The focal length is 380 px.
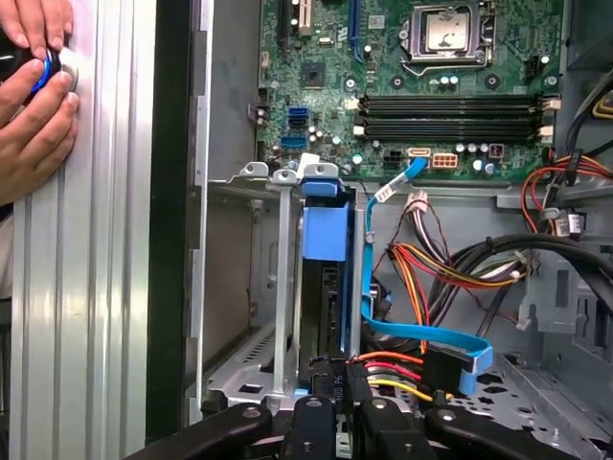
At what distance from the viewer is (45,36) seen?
13.92 inches

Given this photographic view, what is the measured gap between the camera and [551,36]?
29.8 cm

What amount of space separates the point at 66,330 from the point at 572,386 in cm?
45.5

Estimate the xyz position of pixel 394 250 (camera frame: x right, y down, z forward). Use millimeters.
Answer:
(67, 12, 288)

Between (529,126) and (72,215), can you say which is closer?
(529,126)

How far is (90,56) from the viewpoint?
380 mm

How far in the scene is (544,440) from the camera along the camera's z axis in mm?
204

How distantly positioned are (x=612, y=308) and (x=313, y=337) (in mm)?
158

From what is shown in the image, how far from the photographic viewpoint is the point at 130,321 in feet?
1.24

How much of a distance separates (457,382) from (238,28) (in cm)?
28.5

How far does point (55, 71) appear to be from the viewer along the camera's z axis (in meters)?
0.36

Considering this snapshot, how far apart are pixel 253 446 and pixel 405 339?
0.19 meters

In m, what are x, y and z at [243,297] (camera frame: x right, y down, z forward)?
(-0.054, 0.054, 0.329)

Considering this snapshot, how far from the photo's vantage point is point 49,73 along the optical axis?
35.7cm

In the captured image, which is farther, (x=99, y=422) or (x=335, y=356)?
(x=99, y=422)

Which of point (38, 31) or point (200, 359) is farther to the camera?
point (38, 31)

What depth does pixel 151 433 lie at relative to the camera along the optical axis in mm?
189

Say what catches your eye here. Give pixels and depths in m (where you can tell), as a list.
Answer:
- disk (325, 235): 0.190 m
- flat blue cable (420, 334)
- metal drive cage (279, 287): 0.198 m
